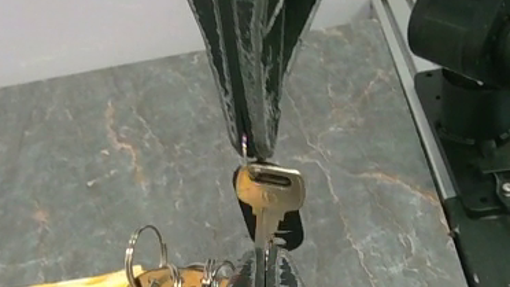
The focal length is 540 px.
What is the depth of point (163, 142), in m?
0.565
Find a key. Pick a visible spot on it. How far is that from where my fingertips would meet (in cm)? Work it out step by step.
Where the fingertips would meet: pixel (267, 262), depth ≈ 14.9 cm
Key: pixel (273, 190), depth ≈ 18.7 cm
Forward = object depth − fingertip depth = 18.7 − 14.9 = 3.8 cm
Right of the fingertips ≈ 0.2 cm
Down from the fingertips ≈ -2.0 cm
Total distance = √(forward² + right² + down²) = √(3.8² + 0.2² + (-2.0)²) = 4.3 cm
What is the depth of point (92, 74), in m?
0.700
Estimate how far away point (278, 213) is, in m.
0.190
